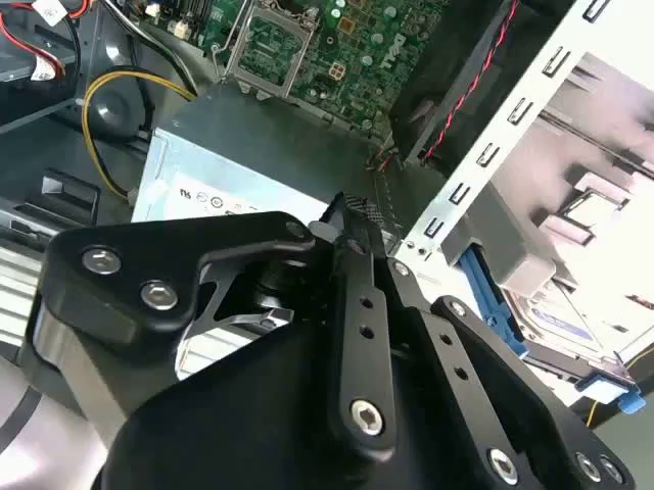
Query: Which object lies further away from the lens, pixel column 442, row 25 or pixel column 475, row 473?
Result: pixel column 442, row 25
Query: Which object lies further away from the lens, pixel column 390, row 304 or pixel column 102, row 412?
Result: pixel column 390, row 304
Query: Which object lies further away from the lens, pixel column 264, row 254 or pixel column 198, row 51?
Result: pixel column 198, row 51
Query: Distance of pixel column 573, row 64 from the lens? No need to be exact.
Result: around 16 cm
